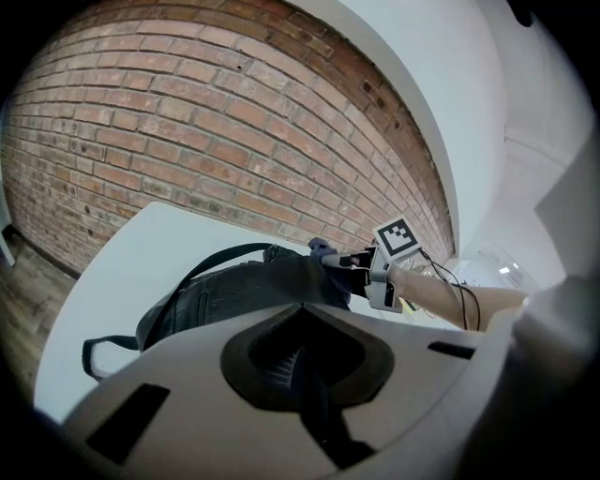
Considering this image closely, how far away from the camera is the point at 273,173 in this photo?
41.1 centimetres

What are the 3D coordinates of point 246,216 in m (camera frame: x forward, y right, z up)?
(0.461, -0.181, 0.068)

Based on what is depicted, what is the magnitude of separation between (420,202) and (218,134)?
3.417 ft

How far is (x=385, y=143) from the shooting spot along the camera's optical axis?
0.445 meters

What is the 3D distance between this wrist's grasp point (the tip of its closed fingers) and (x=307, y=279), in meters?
0.112

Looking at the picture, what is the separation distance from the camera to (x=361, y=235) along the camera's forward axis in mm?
692

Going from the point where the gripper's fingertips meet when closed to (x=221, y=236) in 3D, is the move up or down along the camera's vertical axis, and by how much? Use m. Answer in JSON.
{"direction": "up", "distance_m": 0.052}

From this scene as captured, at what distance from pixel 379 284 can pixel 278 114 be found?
472 millimetres

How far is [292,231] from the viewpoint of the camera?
21.68 inches

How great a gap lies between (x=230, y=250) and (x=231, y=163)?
0.812 feet

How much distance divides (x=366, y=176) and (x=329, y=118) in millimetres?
260

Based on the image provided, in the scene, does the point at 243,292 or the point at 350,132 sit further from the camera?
the point at 350,132

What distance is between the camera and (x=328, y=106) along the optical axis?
0.333 m

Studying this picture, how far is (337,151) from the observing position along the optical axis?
0.422 meters

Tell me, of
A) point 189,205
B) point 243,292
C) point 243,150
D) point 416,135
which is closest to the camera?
point 243,292

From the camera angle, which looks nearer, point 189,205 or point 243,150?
point 243,150

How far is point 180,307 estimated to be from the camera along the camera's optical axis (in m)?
0.145

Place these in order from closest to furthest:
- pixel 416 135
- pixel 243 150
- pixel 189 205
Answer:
pixel 243 150
pixel 189 205
pixel 416 135

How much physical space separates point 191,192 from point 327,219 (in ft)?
1.626

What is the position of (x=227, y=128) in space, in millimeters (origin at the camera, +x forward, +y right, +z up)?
(302, -193, 288)

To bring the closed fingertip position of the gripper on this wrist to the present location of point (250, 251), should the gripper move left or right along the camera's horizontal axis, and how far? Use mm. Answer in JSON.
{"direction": "left", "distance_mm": 147}

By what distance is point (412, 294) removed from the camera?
8.06 inches

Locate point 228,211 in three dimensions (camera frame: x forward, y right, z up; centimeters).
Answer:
(43.3, -23.3, 8.1)

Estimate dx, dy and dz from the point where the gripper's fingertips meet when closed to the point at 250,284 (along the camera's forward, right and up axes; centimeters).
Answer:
(8.2, -7.8, -1.7)

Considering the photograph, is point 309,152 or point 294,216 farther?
point 294,216

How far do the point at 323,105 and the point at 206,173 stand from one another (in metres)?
0.401

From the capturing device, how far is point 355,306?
1.440 feet
